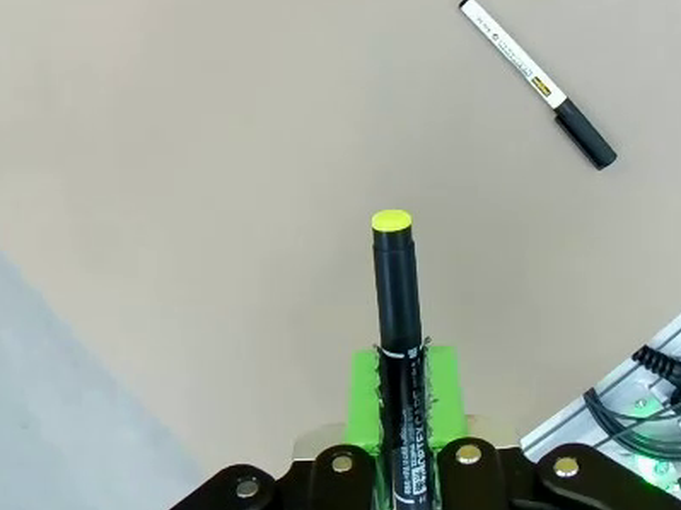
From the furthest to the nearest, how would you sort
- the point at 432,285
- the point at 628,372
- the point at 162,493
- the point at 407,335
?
the point at 162,493, the point at 628,372, the point at 432,285, the point at 407,335

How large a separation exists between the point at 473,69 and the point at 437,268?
0.438 feet

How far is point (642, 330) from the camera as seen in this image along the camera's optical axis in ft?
1.299

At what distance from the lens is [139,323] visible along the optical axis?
46.9cm

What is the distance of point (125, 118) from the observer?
0.421 metres

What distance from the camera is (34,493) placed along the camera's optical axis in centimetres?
184.7

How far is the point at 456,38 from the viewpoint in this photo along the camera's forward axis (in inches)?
14.29

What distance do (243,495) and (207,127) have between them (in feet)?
1.126

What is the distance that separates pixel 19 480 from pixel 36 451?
7.97 inches

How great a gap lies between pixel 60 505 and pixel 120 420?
536mm

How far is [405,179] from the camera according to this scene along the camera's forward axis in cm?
39.6

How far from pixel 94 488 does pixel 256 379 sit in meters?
1.630

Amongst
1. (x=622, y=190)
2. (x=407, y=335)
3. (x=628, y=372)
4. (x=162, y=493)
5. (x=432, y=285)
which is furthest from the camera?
(x=162, y=493)

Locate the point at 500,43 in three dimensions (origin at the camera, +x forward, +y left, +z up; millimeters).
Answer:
(354, -98, 129)

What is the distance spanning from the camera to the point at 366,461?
106 millimetres

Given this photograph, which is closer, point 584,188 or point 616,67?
point 616,67

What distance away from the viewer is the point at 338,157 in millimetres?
400

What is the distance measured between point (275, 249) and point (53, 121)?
0.201 m

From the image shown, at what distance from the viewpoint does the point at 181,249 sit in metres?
0.442

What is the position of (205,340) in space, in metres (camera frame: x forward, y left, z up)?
(0.460, 0.102, -0.066)

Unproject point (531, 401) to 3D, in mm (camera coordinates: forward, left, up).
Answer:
(426, -137, -108)

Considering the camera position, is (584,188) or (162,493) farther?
(162,493)

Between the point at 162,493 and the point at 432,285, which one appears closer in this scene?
the point at 432,285
